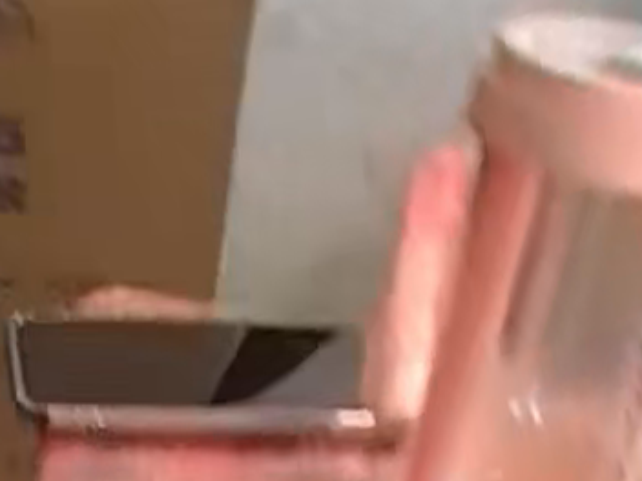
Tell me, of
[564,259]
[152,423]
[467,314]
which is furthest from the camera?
[152,423]

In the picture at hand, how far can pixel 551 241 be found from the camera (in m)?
0.446

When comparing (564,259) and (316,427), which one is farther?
(316,427)

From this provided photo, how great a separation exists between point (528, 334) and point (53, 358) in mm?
514

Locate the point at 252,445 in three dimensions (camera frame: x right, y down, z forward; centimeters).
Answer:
(-2.6, 7.9, 55.8)

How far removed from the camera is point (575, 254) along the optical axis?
0.437 meters

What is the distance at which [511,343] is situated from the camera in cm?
48.8

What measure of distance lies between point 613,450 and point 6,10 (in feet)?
4.839

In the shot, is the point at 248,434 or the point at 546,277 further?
the point at 248,434

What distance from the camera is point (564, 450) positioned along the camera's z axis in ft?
1.583

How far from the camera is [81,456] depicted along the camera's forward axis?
0.524m

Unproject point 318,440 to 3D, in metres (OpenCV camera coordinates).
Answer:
(-0.001, 0.077, 0.559)

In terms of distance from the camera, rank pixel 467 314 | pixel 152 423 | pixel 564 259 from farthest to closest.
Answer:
pixel 152 423, pixel 467 314, pixel 564 259

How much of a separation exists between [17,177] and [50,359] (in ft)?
1.802

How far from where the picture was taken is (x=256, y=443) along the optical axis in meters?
0.558

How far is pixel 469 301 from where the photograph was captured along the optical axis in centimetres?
49.6

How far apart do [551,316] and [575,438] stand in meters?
0.044

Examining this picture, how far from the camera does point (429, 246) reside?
0.493m

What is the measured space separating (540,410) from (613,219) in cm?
9.0

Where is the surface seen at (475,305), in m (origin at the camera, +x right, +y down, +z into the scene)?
(0.051, 0.022, 0.495)

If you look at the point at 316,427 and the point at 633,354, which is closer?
the point at 633,354

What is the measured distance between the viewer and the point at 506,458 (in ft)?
1.638
